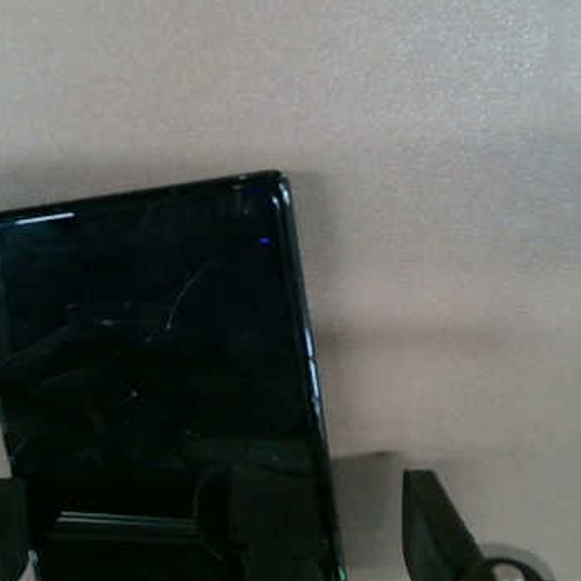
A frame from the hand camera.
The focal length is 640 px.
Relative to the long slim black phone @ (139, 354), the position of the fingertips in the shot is lower.
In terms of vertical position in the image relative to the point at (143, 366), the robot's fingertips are further down.
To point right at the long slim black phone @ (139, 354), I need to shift 14 millimetres to the left and 42 millimetres up.
